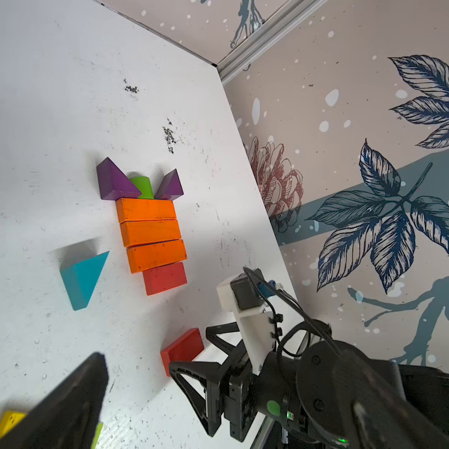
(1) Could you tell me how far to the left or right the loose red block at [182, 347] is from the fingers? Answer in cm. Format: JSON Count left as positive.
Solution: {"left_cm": 5.0}
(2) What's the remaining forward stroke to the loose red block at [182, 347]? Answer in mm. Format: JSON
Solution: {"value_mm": 161}
